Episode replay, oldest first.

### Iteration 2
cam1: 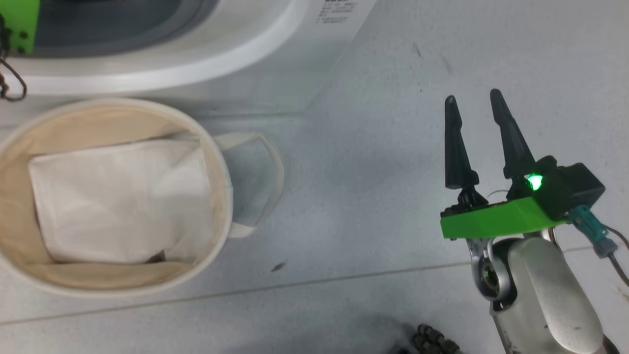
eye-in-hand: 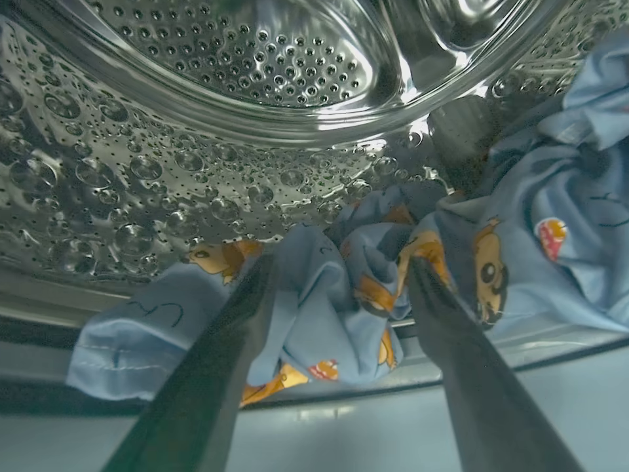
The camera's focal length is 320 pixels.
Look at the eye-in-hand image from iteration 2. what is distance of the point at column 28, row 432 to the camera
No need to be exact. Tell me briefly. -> Roughly 12 centimeters from the viewpoint.
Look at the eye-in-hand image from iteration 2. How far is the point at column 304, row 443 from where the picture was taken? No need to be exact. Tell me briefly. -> Approximately 16 centimeters.

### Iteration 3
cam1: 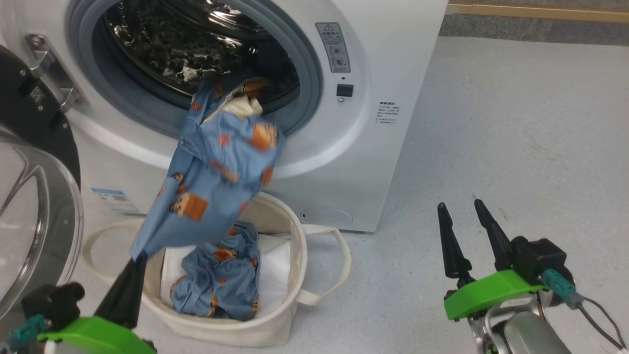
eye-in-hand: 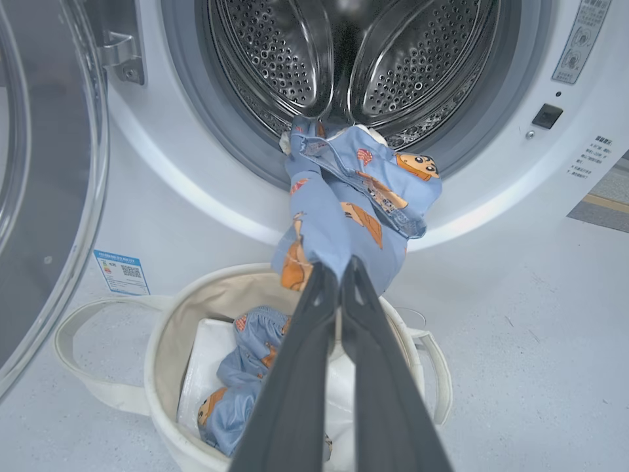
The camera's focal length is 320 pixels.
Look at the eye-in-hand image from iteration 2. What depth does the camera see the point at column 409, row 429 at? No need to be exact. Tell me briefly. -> The depth is 15 centimeters.
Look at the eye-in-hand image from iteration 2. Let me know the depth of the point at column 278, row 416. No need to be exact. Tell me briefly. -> 16 centimeters from the camera.
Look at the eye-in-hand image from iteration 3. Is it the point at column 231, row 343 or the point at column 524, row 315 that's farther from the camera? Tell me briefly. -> The point at column 524, row 315 is more distant.
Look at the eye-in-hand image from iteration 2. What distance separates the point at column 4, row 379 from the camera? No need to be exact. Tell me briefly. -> It's roughly 12 centimeters from the lens.
